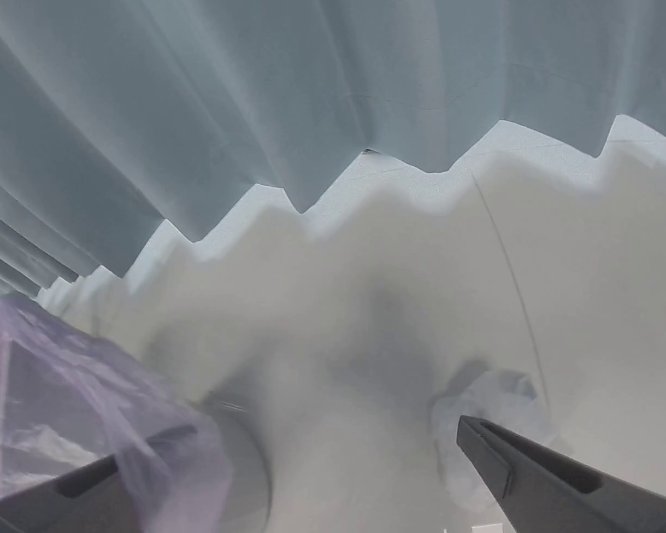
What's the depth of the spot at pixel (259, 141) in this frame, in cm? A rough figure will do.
28 centimetres

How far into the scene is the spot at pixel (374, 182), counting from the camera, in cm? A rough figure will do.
39 centimetres

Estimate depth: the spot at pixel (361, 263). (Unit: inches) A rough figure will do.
13 inches

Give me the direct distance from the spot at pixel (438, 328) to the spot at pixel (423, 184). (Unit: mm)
197 millimetres

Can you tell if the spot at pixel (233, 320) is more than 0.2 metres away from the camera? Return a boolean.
true

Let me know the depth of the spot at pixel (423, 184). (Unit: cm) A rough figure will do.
36 centimetres

